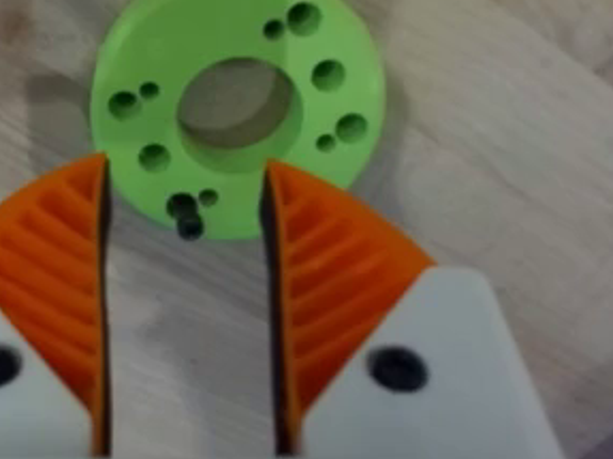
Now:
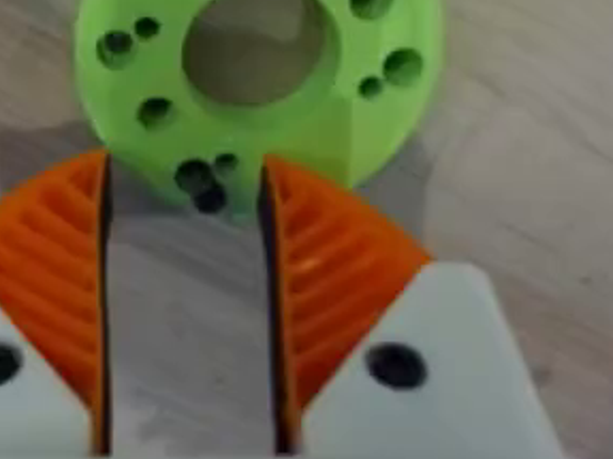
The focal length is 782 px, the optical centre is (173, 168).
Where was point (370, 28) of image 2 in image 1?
[326, 98]
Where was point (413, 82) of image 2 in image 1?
[359, 138]
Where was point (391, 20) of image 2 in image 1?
[344, 91]
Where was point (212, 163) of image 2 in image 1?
[197, 197]
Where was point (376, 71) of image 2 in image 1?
[331, 130]
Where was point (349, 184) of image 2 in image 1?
hidden
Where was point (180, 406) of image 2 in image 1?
[160, 383]
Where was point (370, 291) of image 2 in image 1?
on the gripper
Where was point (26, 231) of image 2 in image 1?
on the gripper
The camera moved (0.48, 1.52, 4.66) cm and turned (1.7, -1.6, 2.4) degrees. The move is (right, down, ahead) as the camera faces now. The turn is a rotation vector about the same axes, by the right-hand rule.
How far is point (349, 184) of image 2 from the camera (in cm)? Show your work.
Match in image 1: hidden, so can't triangulate
Depth by eye ~ 20.6 cm
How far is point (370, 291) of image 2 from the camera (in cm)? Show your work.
Match in image 1: it moves with the camera, so can't triangulate
Depth by eye ~ 13.2 cm
